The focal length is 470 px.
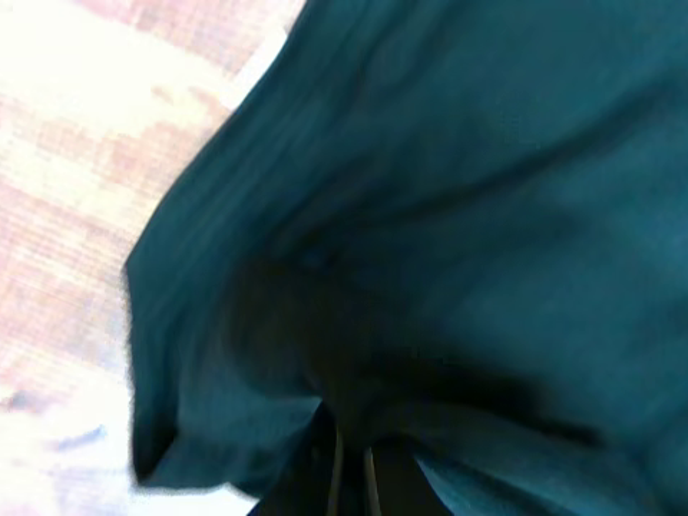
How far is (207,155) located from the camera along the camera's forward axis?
0.174m

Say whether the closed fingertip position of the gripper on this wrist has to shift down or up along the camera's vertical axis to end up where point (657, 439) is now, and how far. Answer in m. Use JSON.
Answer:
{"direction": "down", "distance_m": 0.039}

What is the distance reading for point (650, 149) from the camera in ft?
0.539

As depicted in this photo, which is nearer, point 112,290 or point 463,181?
point 463,181

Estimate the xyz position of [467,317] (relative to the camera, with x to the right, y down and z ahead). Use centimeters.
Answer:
(4.8, 2.3, 18.0)

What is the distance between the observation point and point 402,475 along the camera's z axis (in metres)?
0.063

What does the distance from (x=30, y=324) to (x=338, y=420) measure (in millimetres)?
180

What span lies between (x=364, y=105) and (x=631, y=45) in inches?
3.71

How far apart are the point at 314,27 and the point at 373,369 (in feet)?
0.419

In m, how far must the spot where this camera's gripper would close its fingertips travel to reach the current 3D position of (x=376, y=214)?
0.096

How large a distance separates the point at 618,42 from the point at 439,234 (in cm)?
9.0

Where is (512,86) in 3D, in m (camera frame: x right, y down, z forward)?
(0.060, -0.061, 0.164)

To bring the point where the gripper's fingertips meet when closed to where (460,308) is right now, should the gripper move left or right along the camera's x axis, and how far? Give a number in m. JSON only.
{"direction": "right", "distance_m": 0.043}

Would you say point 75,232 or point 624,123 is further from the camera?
point 75,232

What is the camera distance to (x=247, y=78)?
169 mm

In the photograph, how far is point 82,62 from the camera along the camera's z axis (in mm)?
174

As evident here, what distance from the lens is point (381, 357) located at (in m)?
0.185

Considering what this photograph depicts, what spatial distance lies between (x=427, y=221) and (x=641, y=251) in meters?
0.081

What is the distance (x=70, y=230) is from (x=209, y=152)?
68 millimetres

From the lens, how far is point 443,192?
0.173 meters

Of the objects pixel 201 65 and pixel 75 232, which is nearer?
pixel 201 65

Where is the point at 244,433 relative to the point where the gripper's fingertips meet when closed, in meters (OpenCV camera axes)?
(-0.042, 0.036, 0.091)

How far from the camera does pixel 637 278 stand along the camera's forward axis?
173 millimetres

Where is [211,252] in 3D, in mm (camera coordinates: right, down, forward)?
(-51, -2, 181)

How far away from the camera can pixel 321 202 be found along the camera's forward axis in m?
0.176
